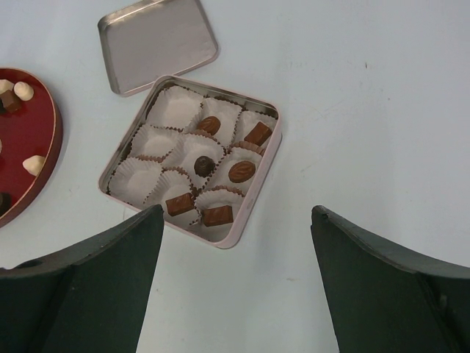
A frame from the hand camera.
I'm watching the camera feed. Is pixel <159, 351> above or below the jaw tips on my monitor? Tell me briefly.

Pixel <159, 351> appears below the jaw tips in the 2D image.

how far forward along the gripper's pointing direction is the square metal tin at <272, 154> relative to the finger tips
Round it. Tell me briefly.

About 0.17 m along the axis.

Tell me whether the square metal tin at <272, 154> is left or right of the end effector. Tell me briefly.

Right, that's it.

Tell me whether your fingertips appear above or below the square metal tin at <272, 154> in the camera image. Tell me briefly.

In the camera image, the fingertips are below the square metal tin at <272, 154>.

